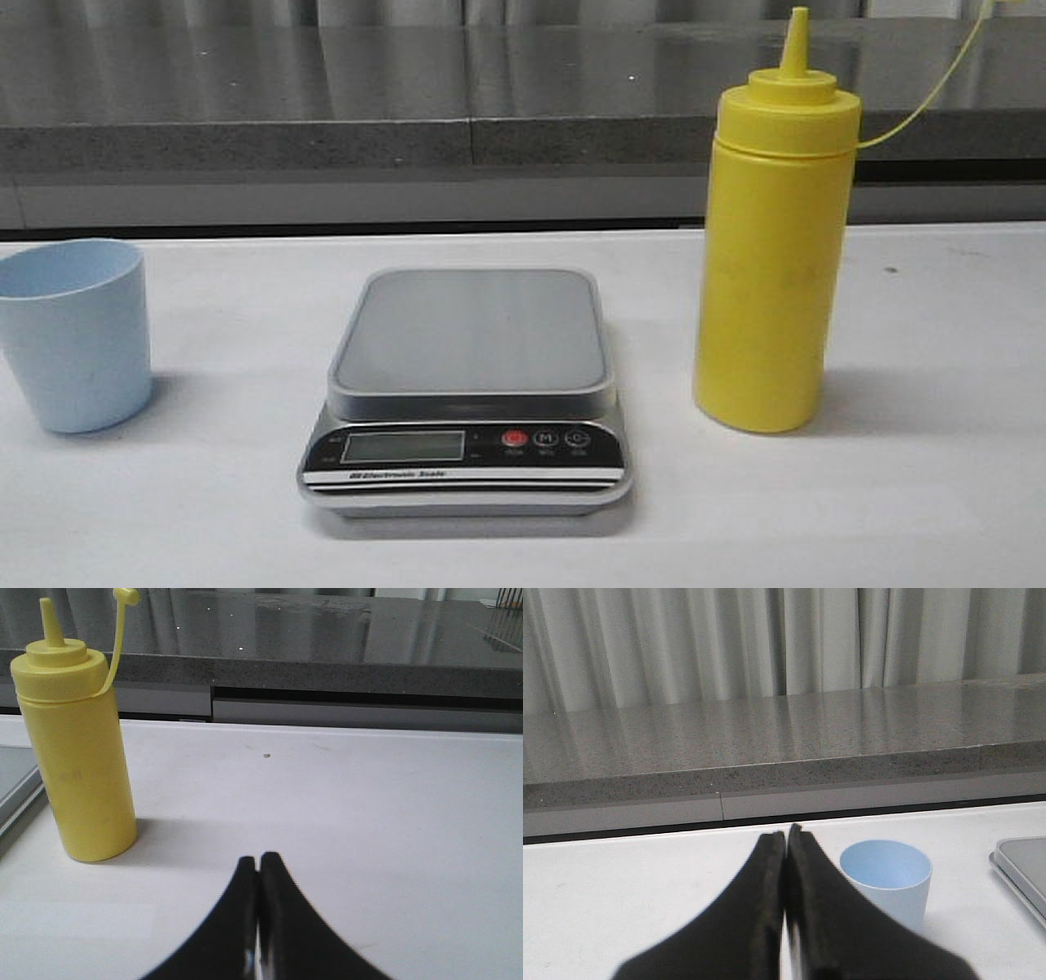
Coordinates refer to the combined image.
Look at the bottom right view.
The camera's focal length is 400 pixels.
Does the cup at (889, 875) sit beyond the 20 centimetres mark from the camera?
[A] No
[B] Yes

B

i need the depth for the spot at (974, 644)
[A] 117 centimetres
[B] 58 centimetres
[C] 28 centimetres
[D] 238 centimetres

A

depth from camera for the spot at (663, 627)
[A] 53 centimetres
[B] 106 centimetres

B

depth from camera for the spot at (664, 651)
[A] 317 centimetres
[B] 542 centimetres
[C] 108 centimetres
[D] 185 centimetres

C

